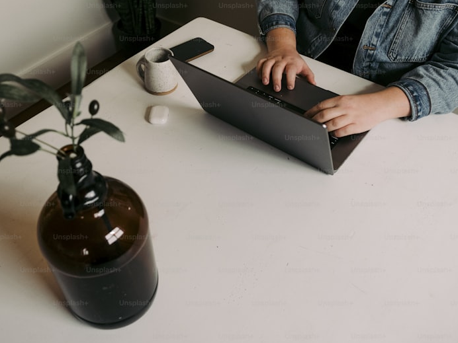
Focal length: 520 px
Q1. What width must the gripper clear to close on the white ceramic mug located at <157, 71>? (Unit: centimetres) Return JSON.
A1. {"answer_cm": 9.2}

Q2. What's the depth to the laptop located at <271, 114>? (Unit: centimetres) Return JSON.
A2. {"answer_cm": 80.6}

Q3. What's the z-distance of the laptop keyboard located at <287, 106> from the camera? (Unit: centimetres) Return JSON.
A3. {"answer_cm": 96.5}

Q4. Who's closer to the camera, the smartphone located at <192, 49> or the amber glass bottle vase located at <98, 246>? Return JSON.
A4. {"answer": "amber glass bottle vase"}

Q5. how long is the thing, the laptop located at <271, 114>
(Unit: centimetres) Return JSON.
A5. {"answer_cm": 33.5}

Q6. What's the depth to the white ceramic mug located at <157, 71>? (Unit: centimetres) Return JSON.
A6. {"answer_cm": 98.1}

